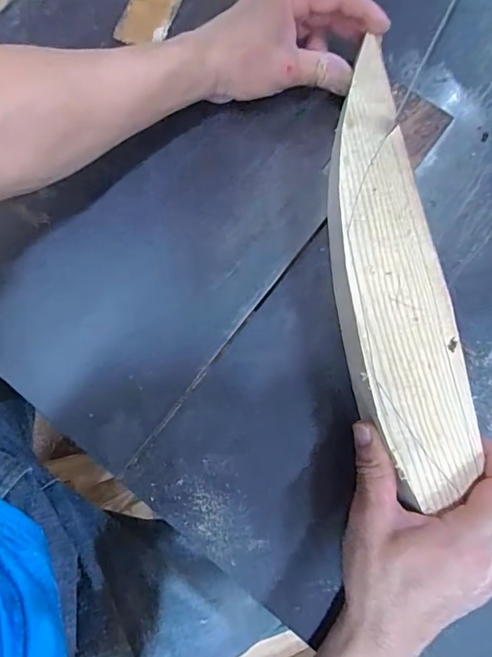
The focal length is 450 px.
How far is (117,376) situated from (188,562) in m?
0.242

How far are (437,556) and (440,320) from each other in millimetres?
141

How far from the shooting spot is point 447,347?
294 mm

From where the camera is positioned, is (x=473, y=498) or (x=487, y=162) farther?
(x=487, y=162)

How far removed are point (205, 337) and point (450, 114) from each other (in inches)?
11.00

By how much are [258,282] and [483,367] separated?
0.178 m

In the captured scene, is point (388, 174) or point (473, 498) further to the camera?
point (388, 174)

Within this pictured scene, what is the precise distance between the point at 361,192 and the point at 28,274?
0.255 meters

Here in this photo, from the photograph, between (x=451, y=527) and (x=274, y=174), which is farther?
(x=274, y=174)

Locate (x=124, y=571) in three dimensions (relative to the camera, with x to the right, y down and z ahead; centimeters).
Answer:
(-11.6, 23.0, 42.6)

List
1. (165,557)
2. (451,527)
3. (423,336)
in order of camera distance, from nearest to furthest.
(451,527)
(423,336)
(165,557)

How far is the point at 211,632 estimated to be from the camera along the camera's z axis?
1.409 ft

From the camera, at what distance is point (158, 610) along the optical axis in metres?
0.414

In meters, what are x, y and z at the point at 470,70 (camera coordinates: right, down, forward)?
(0.193, -0.223, 0.385)

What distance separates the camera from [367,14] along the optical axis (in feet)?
1.075

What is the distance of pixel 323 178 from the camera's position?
0.360 m

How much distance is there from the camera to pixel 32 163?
278 millimetres

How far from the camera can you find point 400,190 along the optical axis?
31.5 cm

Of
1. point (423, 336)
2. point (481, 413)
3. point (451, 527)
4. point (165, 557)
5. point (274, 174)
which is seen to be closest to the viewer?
point (451, 527)

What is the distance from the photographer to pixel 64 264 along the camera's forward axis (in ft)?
1.127

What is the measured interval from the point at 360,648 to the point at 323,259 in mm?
247

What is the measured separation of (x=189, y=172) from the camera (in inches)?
14.06

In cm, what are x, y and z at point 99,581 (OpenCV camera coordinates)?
(-13.3, 23.0, 40.7)
